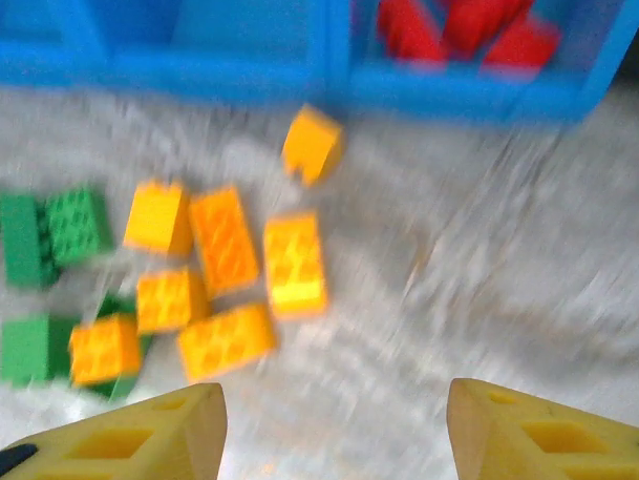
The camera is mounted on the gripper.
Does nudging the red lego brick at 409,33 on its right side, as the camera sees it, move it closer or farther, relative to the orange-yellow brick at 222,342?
closer
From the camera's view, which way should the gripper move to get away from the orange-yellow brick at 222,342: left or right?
right
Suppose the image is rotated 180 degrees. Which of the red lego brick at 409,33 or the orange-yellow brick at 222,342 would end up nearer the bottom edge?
the red lego brick
